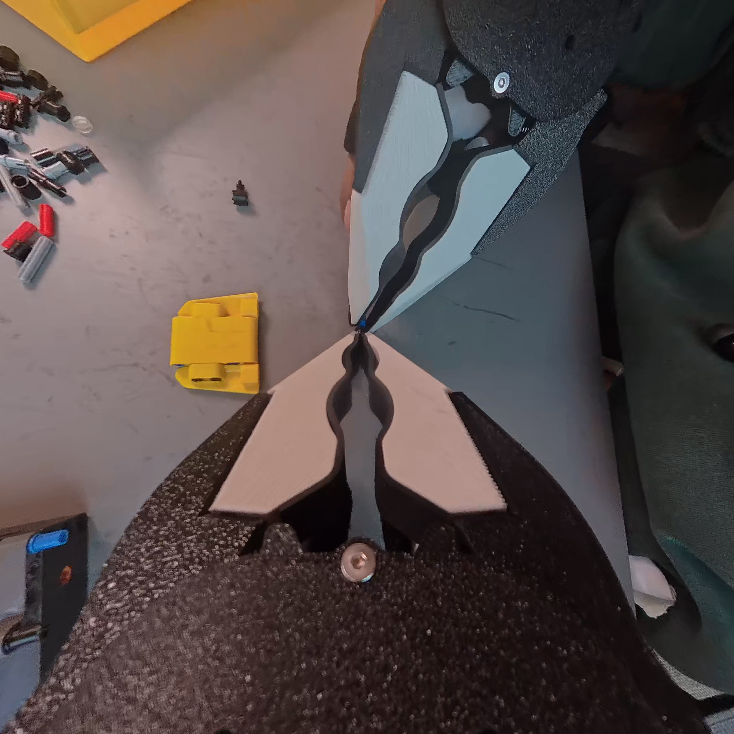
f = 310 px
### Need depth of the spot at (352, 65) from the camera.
220 mm.

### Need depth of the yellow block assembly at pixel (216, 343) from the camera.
151 mm.

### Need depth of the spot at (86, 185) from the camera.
161 mm.

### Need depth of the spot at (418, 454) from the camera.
77 mm.

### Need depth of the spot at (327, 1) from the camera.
227 mm.

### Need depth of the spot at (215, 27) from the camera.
200 mm.

